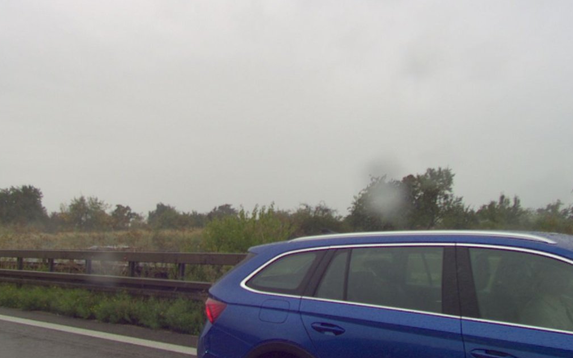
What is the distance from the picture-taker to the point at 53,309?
409 inches

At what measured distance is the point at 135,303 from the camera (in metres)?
9.47

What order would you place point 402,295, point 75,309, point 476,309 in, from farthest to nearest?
point 75,309 → point 476,309 → point 402,295

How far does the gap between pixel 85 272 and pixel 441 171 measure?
6592cm

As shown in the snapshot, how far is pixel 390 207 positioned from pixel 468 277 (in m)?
72.8

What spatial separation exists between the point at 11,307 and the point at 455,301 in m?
10.4

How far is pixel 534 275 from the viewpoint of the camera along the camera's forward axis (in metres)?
2.98

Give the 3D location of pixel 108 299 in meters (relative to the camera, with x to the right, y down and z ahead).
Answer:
(-3.21, 2.12, 9.81)

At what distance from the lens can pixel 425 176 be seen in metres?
72.9

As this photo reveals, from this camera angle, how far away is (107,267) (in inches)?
497

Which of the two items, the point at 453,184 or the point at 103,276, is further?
the point at 453,184

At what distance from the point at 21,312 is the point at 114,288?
276 cm

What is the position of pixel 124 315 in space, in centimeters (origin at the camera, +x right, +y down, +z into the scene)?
(-273, 223, 913)

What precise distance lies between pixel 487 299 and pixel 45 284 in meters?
9.67

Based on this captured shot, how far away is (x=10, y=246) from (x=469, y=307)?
14.0 meters

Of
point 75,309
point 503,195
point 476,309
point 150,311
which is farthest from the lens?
point 503,195

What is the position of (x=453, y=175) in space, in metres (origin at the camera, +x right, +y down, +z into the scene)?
(19.79, -0.29, 71.65)

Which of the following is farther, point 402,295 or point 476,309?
point 476,309

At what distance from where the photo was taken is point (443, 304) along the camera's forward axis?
3548mm

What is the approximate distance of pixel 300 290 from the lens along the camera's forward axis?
426cm

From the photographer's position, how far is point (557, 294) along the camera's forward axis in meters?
2.95

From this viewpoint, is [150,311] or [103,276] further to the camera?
[103,276]

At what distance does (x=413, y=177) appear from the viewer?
7449cm
